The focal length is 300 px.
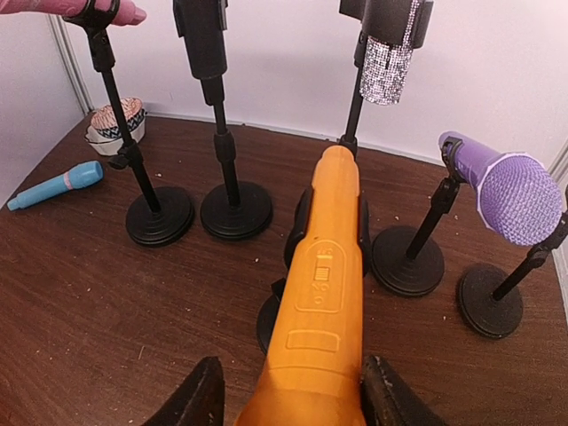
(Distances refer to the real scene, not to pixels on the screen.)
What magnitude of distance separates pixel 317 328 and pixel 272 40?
20.59 inches

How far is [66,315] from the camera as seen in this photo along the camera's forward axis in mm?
328

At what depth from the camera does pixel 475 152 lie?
20.0 centimetres

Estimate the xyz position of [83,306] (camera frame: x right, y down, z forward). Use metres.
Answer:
(-0.286, 0.134, 0.340)

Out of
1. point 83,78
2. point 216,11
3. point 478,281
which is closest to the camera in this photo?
point 216,11

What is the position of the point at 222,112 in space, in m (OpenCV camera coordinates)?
(-0.072, -0.108, 0.314)

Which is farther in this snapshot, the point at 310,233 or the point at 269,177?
the point at 269,177

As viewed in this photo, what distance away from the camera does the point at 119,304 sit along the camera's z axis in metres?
0.35

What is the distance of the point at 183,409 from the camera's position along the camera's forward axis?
6.0 cm

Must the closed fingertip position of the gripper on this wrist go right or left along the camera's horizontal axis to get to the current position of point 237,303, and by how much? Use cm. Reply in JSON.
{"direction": "left", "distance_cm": 6.5}

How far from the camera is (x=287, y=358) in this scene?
8.8 centimetres

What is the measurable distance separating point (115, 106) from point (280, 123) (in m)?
0.38

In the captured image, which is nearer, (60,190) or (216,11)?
(216,11)

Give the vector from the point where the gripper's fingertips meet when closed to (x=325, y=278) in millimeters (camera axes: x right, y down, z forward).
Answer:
(13, -28, 22)

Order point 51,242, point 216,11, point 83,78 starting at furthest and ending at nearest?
point 83,78 > point 51,242 > point 216,11

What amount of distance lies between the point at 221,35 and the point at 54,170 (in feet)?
1.83

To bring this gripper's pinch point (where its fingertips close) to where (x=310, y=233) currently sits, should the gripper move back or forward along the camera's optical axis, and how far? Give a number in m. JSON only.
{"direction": "forward", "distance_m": 0.049}

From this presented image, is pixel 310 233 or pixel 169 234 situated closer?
pixel 310 233

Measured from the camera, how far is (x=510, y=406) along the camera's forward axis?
10.06 inches

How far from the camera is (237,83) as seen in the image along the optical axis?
22.47 inches

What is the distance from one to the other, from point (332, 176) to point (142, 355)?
310 mm

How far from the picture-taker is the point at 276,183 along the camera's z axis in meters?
0.50

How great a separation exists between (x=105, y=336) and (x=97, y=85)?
65.0 centimetres

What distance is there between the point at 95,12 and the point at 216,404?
1.006 ft

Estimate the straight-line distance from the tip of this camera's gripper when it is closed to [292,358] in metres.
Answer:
0.009

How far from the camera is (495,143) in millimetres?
498

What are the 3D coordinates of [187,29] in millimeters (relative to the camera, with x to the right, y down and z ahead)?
(-76, -137, 192)
